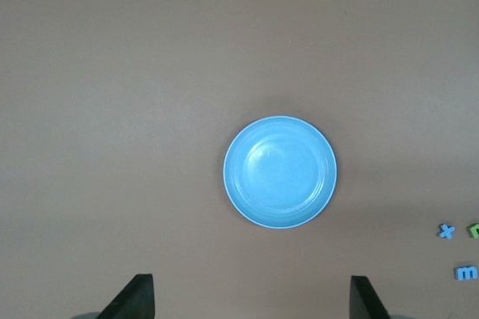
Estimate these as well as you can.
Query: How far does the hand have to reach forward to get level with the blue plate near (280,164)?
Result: 44.7 centimetres
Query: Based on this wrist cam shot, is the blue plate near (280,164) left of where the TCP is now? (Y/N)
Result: N
